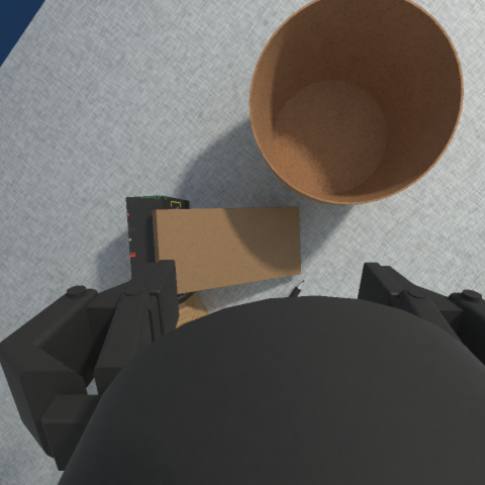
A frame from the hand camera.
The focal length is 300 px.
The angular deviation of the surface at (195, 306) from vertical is 0 degrees.
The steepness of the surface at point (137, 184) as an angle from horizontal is 0 degrees.
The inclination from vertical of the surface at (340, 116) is 90 degrees.
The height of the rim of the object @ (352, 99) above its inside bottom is 5.0 inches.
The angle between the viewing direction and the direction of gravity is 8 degrees.
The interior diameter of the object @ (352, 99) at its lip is 7.0 inches.
